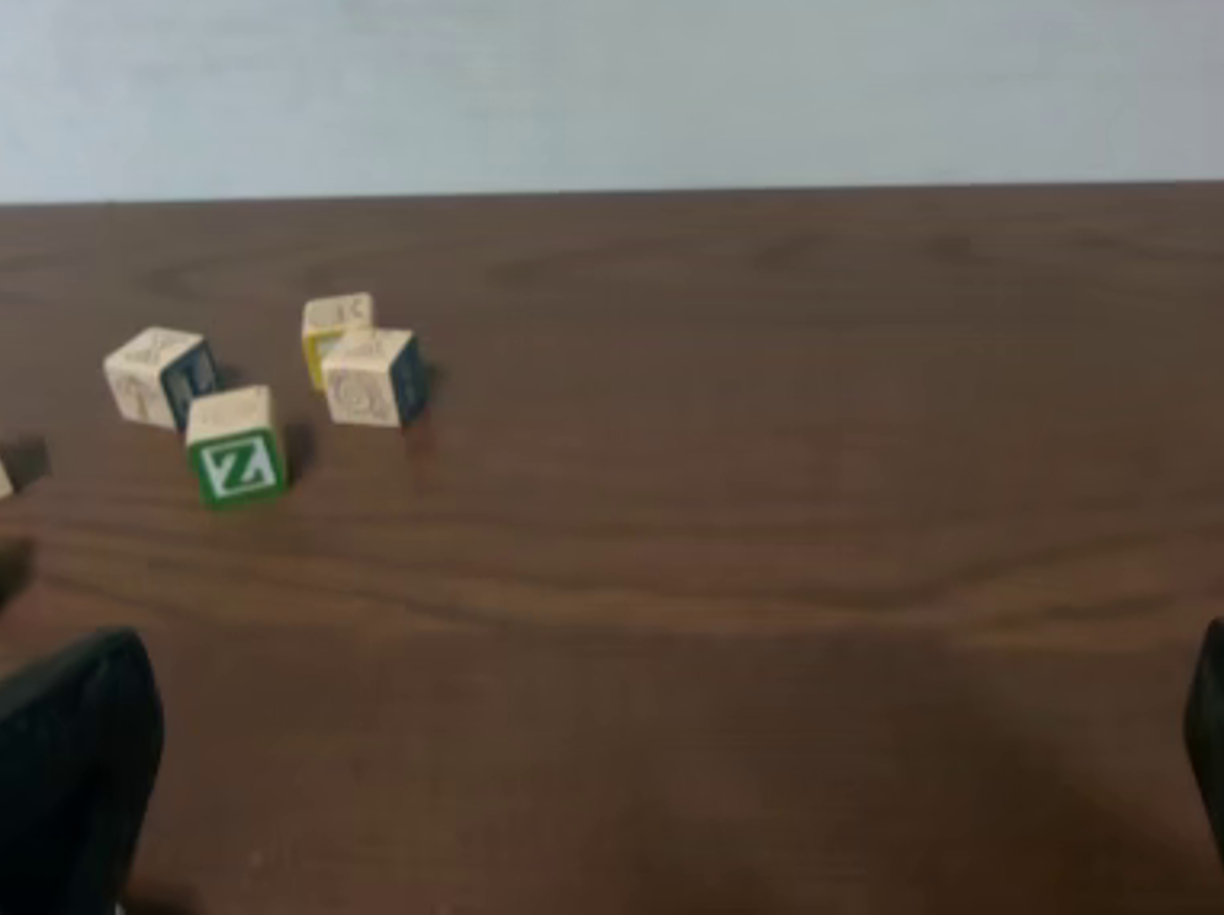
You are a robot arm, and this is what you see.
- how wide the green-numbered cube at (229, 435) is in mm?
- about 30 mm
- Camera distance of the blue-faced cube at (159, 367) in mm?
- about 417 mm
